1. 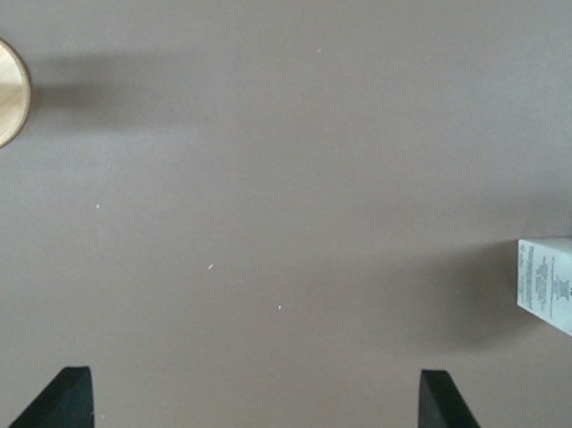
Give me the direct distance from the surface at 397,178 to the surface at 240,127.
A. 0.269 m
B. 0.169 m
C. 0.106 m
B.
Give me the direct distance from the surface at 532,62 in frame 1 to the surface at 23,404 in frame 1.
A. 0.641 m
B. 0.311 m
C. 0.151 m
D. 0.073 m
A.
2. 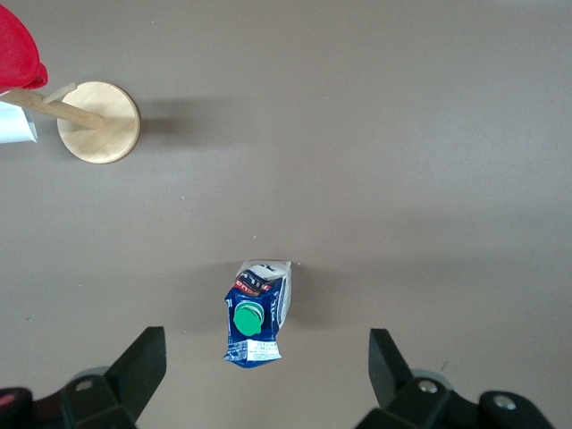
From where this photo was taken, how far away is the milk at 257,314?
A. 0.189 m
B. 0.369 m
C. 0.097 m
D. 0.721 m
B.
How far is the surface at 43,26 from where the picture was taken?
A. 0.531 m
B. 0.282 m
A.
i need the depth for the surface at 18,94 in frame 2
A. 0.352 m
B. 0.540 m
A.
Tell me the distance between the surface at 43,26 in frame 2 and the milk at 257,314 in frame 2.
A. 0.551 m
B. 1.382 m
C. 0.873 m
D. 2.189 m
A.
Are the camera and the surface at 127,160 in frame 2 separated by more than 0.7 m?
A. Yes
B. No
B.
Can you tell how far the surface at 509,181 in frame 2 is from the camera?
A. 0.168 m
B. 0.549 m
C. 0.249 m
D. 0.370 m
B.
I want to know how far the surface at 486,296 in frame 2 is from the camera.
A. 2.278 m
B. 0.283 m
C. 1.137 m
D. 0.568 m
D.
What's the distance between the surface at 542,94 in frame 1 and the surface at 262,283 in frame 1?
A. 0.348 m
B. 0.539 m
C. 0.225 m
A.
